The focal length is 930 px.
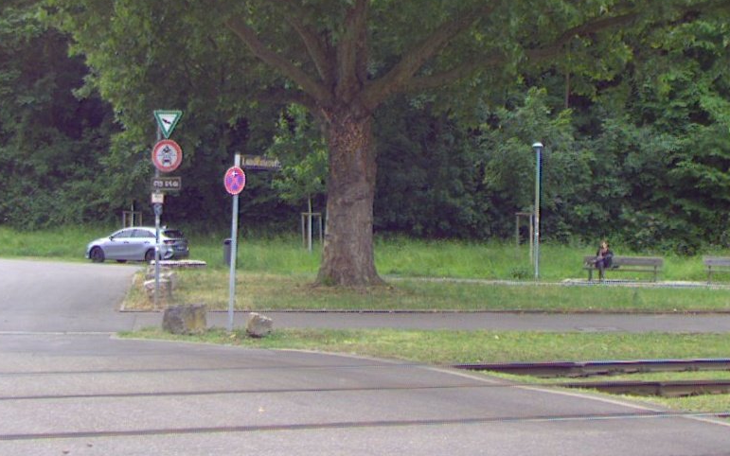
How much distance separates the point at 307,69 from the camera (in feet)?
71.6

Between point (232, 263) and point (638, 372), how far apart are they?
697 inches

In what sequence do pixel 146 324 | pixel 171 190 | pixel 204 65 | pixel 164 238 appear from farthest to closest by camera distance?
pixel 171 190 → pixel 164 238 → pixel 204 65 → pixel 146 324

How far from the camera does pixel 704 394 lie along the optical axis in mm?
9765

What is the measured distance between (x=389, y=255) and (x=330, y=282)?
1174 centimetres

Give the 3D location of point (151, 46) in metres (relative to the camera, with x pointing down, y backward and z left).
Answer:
(-4.25, -22.20, 5.18)

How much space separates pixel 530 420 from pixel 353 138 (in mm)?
14113

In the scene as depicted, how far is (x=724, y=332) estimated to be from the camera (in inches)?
619

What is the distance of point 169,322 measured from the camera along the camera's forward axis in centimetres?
1457

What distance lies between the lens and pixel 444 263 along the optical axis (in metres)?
30.4

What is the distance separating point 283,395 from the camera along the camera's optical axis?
821 cm

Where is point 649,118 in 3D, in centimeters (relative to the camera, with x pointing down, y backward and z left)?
(-442, -4171, -1177)

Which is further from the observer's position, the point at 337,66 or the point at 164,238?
the point at 164,238

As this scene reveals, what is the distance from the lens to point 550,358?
1239cm

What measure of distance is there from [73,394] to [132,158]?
3146cm

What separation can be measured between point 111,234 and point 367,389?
2836cm

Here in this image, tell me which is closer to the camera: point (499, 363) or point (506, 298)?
point (499, 363)

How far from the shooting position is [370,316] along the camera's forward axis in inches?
632

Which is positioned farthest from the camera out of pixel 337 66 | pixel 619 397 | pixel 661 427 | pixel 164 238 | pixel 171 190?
pixel 171 190

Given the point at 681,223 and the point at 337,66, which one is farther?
the point at 681,223

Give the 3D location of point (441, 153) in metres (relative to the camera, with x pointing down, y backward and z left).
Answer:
(-3.27, -43.62, -3.35)

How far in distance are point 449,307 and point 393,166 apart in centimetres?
2348

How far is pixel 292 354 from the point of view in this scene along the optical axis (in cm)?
1094
